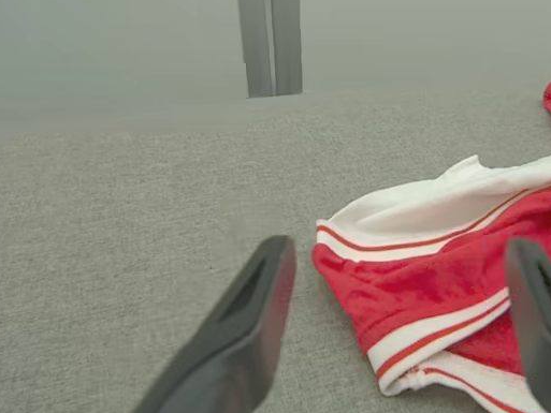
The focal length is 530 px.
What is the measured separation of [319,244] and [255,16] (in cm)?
54.0

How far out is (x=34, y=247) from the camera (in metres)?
0.28

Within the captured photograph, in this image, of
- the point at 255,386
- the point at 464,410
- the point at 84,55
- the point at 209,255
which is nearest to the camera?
the point at 255,386

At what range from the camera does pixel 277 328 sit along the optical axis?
92 mm

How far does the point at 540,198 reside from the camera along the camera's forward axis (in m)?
0.23

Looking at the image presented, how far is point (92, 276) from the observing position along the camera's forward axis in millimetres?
256

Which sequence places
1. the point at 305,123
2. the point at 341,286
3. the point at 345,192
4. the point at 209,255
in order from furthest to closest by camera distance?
1. the point at 305,123
2. the point at 345,192
3. the point at 209,255
4. the point at 341,286

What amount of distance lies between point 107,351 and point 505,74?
78.0cm

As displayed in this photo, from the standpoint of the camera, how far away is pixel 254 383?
0.09 m

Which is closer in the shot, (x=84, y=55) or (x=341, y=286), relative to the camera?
(x=341, y=286)

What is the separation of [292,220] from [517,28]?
670mm

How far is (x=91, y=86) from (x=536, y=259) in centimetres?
69.8

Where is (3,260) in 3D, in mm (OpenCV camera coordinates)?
(-125, 26, 271)

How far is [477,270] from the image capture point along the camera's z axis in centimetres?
21.1

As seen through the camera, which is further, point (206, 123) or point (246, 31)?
point (246, 31)

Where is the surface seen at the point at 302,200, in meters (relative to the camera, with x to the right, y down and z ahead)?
(0.015, -0.004, 0.294)

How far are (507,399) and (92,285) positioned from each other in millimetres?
183

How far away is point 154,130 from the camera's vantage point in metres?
0.39

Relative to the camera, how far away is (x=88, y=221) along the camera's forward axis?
0.29 meters

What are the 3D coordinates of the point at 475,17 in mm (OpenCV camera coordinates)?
(292, -282, 745)

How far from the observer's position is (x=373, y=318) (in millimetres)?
201

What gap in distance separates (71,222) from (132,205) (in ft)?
0.10
